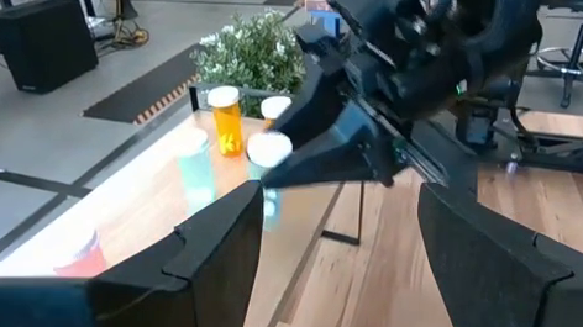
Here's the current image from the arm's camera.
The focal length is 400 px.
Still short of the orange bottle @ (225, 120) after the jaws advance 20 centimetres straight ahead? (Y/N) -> Y
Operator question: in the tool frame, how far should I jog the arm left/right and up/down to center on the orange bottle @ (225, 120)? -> Left 90 millimetres, down 58 millimetres
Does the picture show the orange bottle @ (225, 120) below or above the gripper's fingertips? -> Above
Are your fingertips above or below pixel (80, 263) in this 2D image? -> Above
